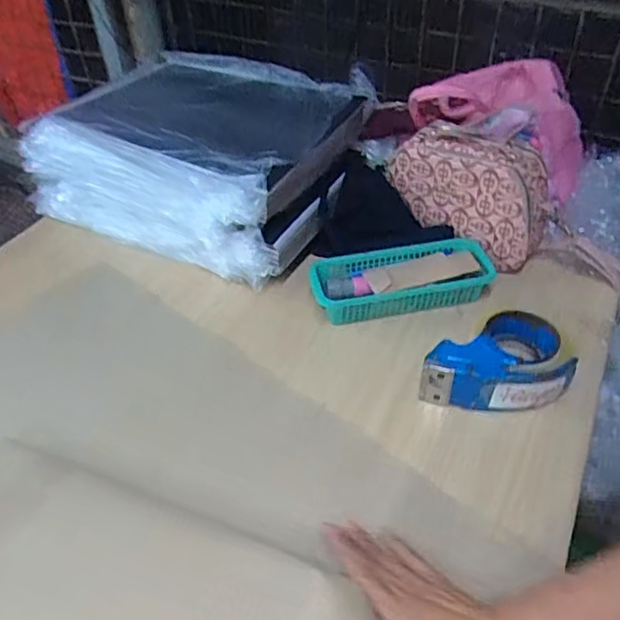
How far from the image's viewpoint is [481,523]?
0.55 metres

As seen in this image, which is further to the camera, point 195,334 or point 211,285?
point 211,285

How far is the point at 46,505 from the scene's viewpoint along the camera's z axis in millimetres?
529

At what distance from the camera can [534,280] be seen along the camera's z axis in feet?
2.64

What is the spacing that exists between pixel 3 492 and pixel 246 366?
0.28 m

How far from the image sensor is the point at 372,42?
37.35 inches

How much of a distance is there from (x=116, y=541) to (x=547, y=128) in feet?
2.35

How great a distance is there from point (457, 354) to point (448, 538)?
18.8cm

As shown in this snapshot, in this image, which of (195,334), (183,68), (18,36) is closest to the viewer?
(195,334)

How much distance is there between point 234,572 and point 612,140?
83.8 cm

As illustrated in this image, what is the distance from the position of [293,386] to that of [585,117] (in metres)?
0.61

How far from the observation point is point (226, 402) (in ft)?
2.14

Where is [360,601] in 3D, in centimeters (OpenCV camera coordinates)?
(4.0, 23.0, 46.0)

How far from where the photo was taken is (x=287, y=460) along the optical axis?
0.60 meters

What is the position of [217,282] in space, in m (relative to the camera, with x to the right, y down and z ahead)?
(-0.129, -0.039, 0.813)

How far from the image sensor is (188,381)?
2.168 ft

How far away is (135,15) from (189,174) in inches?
19.04

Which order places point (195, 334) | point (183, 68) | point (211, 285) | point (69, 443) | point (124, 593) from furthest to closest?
point (183, 68), point (211, 285), point (195, 334), point (69, 443), point (124, 593)

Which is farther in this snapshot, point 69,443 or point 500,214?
point 500,214

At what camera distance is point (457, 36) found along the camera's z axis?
3.038ft

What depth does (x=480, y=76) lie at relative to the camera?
2.854 feet

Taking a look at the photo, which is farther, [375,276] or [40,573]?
[375,276]

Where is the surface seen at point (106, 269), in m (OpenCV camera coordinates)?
(-0.284, -0.056, 0.815)
